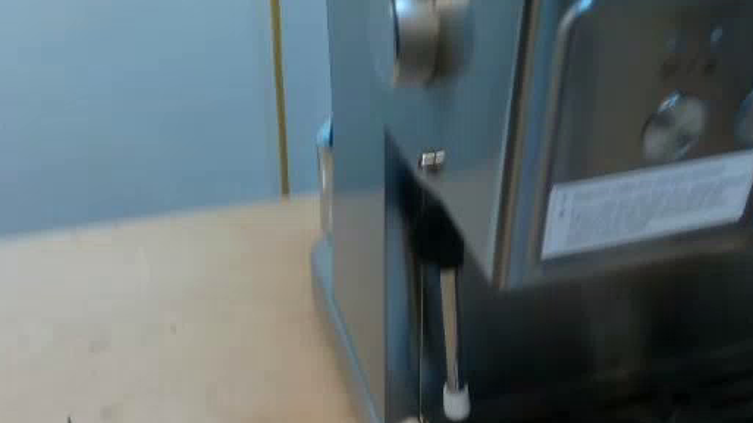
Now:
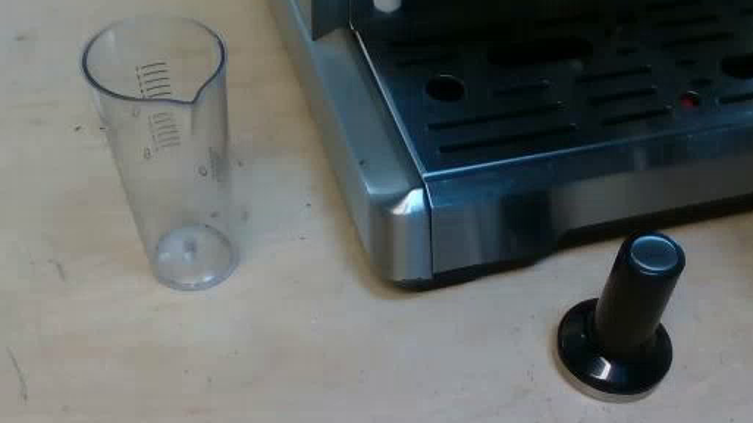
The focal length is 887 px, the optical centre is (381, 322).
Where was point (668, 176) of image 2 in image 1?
out of view
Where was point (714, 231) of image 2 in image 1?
out of view
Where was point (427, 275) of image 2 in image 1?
out of view
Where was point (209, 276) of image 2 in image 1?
out of view
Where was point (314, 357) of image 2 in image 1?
out of view
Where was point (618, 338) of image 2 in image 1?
out of view
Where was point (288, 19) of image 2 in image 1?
[359, 400]
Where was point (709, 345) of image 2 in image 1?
out of view
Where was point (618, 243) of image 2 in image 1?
out of view
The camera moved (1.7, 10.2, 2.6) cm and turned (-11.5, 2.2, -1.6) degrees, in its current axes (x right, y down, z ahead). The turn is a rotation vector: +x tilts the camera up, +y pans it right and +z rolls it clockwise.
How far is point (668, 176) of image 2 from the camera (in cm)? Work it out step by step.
Same point in image 1: out of view, so can't triangulate
Depth by eye ≈ 40.3 cm
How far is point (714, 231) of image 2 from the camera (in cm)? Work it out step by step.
Same point in image 1: out of view, so can't triangulate
Depth by eye ≈ 44.6 cm
